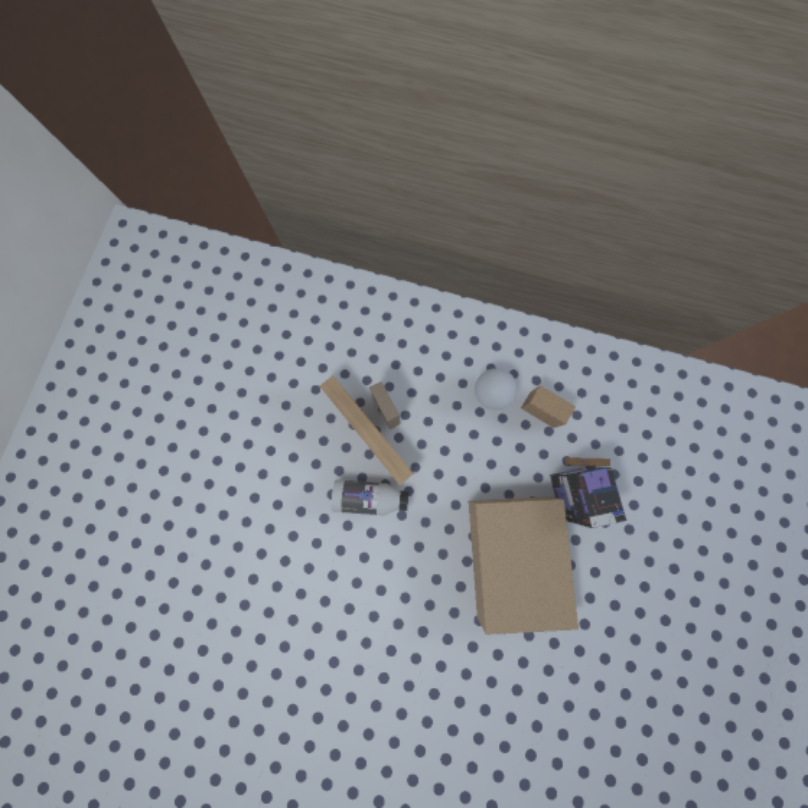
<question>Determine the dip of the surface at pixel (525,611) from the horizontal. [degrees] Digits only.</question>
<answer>0</answer>
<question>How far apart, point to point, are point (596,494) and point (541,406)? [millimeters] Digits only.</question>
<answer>149</answer>
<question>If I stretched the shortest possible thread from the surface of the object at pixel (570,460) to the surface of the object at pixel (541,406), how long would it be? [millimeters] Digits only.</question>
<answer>51</answer>
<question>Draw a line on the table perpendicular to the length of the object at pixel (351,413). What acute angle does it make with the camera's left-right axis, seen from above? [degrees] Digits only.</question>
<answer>39</answer>
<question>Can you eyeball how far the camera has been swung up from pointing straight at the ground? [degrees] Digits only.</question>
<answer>10</answer>
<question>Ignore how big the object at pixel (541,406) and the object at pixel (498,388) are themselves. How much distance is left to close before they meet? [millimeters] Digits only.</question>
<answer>21</answer>
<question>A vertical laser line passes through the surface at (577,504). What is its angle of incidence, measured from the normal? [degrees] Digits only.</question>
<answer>89</answer>
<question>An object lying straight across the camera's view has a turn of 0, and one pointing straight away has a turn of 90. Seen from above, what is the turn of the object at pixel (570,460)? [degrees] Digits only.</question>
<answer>2</answer>
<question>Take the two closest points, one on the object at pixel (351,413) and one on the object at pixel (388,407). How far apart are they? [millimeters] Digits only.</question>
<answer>17</answer>
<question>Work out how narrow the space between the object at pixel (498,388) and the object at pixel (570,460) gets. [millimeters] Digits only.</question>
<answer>126</answer>
